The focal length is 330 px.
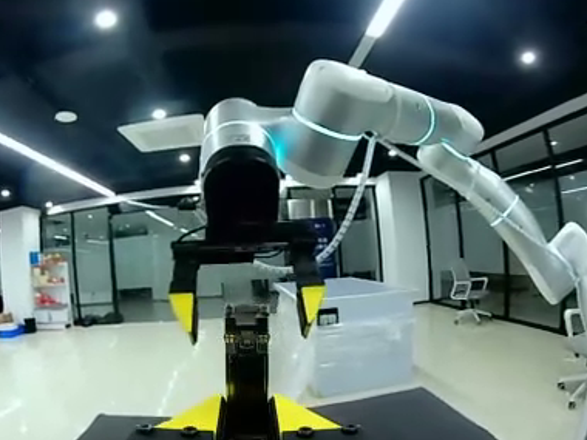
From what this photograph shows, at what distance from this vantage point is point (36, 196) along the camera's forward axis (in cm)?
455.8

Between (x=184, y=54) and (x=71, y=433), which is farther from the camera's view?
(x=184, y=54)

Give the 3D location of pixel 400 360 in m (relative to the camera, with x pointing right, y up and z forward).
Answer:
(0.839, -1.023, 2.202)

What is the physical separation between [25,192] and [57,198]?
71.4cm

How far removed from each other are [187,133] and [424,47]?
2.598 meters

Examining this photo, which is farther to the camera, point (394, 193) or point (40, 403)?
point (394, 193)

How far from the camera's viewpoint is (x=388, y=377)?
2.160m

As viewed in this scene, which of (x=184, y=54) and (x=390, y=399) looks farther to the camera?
(x=184, y=54)

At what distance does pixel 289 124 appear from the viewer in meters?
0.423

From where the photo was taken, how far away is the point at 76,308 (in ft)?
15.407

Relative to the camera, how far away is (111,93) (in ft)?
8.507

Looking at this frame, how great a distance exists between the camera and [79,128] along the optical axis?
3.012 metres

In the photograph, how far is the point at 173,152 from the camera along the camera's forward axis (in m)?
4.193

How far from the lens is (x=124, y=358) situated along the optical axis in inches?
120.16

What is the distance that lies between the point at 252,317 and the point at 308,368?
2.275m

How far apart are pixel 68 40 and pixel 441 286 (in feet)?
19.451

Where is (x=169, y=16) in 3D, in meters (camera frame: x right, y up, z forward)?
(-0.803, 1.490, 1.856)

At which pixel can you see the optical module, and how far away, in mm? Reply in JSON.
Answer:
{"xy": [249, 365], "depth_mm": 107}
